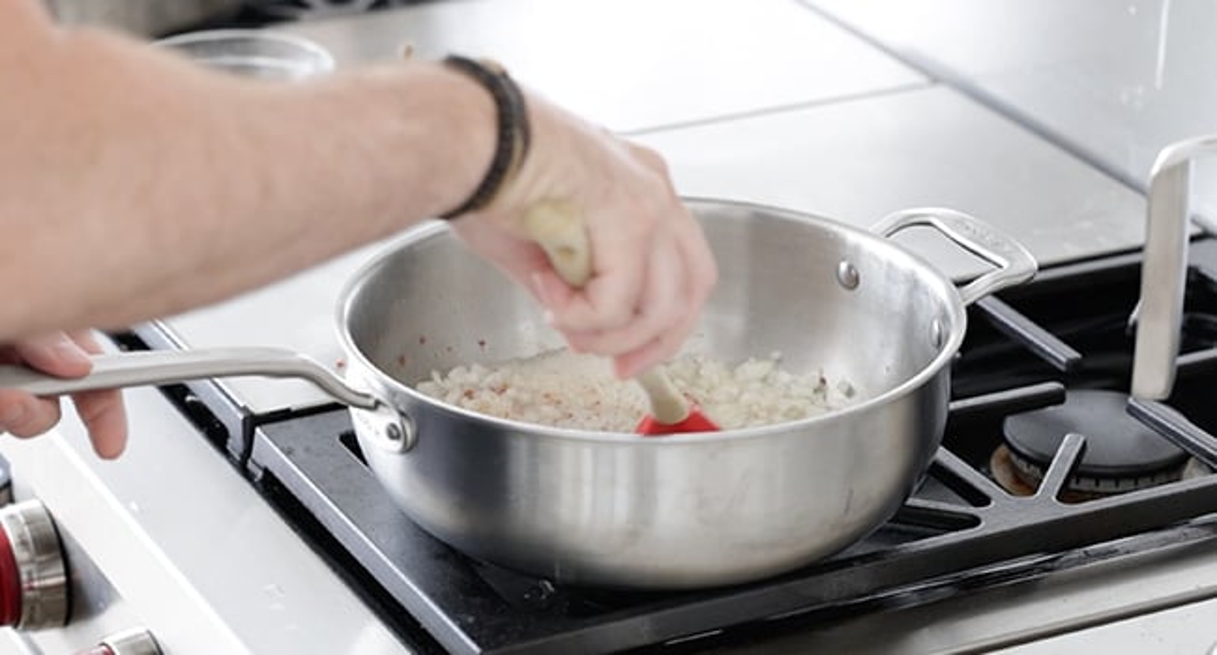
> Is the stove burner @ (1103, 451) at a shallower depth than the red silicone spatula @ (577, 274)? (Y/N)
N
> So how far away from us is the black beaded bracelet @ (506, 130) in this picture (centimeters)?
140.6 centimeters.
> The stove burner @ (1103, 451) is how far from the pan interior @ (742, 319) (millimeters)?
I get 195 millimeters.
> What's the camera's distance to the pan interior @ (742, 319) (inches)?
Approximately 69.1 inches.
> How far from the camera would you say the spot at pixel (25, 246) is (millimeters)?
Its depth is about 1265 millimeters.
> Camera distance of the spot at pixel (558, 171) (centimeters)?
Approximately 142.2 centimeters.
